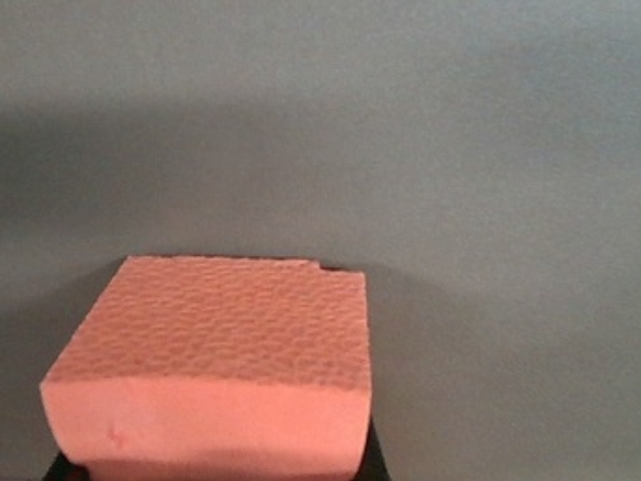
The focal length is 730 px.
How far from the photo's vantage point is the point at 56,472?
0.434 ft

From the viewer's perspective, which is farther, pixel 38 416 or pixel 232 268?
pixel 38 416

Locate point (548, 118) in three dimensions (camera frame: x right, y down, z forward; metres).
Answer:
(0.052, -0.028, 0.168)

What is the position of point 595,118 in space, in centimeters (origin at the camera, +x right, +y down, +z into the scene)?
(6.3, -2.8, 16.8)

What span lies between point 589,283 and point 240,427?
0.325 feet

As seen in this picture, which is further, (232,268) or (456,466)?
(456,466)

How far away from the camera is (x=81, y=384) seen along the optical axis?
12.3 cm

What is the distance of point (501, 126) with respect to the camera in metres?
0.169

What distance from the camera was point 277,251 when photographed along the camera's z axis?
18.0 cm

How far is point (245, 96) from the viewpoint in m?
0.167

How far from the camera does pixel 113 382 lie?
123 mm

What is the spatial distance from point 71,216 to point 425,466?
11.3 cm

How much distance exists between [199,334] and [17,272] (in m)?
0.070

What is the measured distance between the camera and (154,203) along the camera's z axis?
176 millimetres

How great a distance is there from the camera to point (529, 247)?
17.8 cm

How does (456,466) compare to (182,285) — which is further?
(456,466)

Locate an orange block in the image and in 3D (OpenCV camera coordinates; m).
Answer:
(212, 384), at (-0.018, 0.024, 0.123)
